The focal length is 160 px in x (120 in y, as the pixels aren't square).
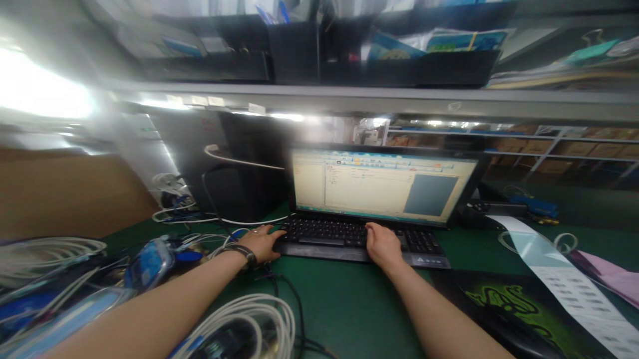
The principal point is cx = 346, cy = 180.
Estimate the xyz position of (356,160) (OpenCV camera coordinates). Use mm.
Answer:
(24, -63, 368)

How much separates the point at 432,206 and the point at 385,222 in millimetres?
289

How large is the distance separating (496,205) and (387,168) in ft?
1.334

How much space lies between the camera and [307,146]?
1.214 feet

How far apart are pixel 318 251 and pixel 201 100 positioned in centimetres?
51.8

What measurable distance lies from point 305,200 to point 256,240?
0.543 feet

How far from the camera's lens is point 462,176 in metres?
0.346

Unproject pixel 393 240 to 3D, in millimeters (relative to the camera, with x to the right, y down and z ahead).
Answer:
(102, 171, 338)

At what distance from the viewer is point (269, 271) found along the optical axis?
0.340m

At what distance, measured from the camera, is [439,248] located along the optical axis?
1.287 ft

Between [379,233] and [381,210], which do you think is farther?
[381,210]

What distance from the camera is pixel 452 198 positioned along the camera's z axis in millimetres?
376

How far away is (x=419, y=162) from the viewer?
0.346m

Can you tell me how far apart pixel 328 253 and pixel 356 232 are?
0.322 ft

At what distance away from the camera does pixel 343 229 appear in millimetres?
447

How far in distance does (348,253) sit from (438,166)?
1.109ft

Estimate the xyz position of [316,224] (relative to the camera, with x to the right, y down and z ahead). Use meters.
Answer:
(-0.086, 0.172, 0.463)

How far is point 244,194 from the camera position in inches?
17.59

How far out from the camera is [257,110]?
0.333 metres
